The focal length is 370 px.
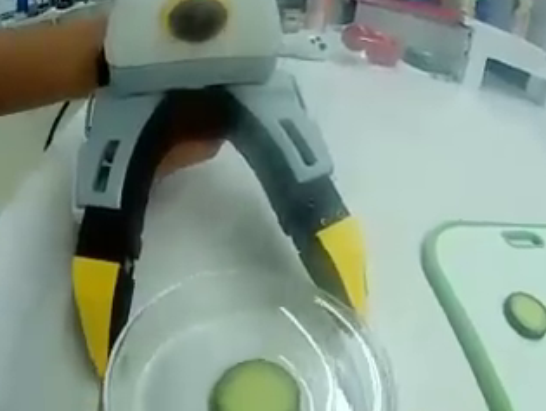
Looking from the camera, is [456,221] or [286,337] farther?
[456,221]

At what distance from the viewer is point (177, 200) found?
0.231 m

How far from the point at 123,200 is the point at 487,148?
0.417 metres

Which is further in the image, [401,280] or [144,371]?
[401,280]

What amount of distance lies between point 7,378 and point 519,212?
372 mm

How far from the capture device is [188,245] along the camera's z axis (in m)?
0.196

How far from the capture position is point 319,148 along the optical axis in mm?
167

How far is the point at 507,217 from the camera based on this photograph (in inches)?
10.23

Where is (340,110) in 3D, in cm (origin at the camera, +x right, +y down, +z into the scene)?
(7.9, -11.3, 41.5)

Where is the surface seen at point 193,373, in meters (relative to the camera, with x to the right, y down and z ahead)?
(-0.032, 0.066, 0.132)

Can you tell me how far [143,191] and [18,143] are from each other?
283.8cm

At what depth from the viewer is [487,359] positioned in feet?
0.461

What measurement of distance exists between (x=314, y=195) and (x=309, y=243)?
0.021 metres

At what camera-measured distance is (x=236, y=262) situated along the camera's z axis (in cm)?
18.8

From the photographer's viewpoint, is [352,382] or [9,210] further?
[9,210]

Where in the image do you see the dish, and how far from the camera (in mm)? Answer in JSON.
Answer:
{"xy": [245, 401], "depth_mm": 117}

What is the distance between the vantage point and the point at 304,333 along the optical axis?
14.7 centimetres

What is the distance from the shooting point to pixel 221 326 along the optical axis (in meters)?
0.150
